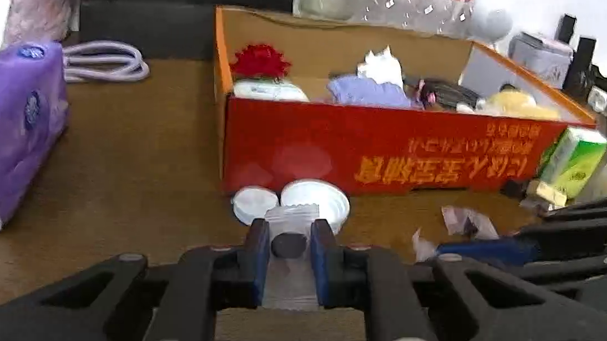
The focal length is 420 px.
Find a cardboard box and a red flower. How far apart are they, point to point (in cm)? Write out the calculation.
Cardboard box: at (368, 149), depth ≈ 25.7 cm
Red flower: at (257, 60), depth ≈ 39.3 cm
Offset across the image ≈ 11.3 cm
Depth offset = 39.3 - 25.7 = 13.6 cm
Distance = sqrt(offset across the image^2 + depth offset^2) = sqrt(11.3^2 + 13.6^2) = 17.7 cm
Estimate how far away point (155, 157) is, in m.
0.283
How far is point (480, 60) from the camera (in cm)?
47.2
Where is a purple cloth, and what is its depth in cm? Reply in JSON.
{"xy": [349, 90], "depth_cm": 37.2}
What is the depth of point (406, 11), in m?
0.561
